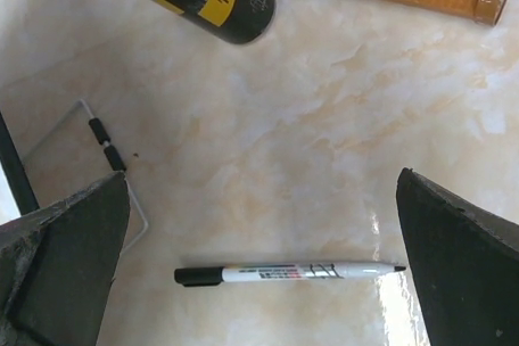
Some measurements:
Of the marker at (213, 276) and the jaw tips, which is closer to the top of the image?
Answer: The jaw tips
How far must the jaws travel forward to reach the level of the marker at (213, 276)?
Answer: 4.1 centimeters
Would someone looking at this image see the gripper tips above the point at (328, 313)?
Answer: Yes
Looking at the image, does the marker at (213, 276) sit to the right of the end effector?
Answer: No
